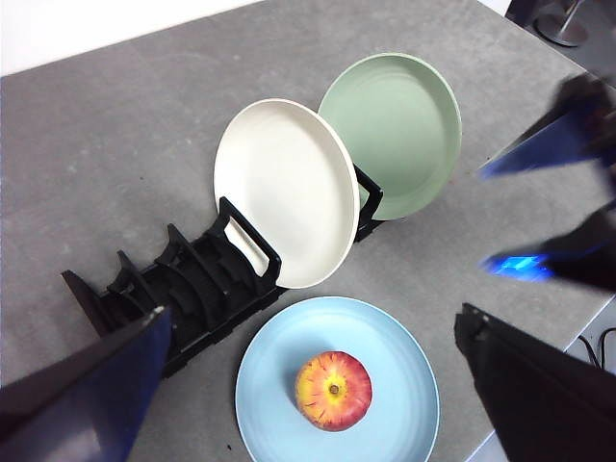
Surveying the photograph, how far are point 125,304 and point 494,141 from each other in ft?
1.942

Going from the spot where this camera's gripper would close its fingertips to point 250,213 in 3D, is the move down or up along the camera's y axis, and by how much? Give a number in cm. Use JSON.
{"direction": "up", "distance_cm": 4.9}

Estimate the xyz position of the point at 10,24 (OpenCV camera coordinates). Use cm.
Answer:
(-43.9, -29.9, 62.6)

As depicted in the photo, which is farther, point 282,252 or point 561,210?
point 561,210

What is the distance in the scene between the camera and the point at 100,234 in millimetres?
530

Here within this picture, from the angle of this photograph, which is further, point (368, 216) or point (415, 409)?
point (368, 216)

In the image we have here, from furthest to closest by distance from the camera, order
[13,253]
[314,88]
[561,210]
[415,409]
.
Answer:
[314,88], [561,210], [13,253], [415,409]

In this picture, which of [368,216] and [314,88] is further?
[314,88]

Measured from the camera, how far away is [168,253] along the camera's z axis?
490 mm

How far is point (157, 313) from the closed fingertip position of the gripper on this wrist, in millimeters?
45

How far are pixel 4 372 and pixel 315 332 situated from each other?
0.311 meters

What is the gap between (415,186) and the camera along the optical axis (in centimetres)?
52.8

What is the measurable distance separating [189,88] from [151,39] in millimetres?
146

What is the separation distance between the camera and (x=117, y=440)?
10.2cm

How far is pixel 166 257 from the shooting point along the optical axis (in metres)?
0.490

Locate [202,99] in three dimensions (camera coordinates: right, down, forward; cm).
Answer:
(-17.7, -20.7, 68.7)

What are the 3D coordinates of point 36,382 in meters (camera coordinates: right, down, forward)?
(-0.055, 0.030, 0.086)

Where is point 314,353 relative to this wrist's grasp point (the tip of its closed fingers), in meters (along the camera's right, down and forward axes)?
(-0.001, 0.104, 0.335)

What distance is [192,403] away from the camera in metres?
0.435

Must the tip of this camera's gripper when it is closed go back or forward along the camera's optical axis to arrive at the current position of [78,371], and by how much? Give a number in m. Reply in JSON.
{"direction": "back", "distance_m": 0.041}

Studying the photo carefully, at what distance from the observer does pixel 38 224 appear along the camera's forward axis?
528mm

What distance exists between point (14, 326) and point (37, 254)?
88 mm

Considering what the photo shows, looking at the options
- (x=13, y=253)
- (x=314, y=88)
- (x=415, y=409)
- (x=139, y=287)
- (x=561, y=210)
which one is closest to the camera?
(x=415, y=409)

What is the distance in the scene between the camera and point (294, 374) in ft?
1.492

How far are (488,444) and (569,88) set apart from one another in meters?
0.346

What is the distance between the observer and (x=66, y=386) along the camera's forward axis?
0.085 metres

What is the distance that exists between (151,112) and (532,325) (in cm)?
59.9
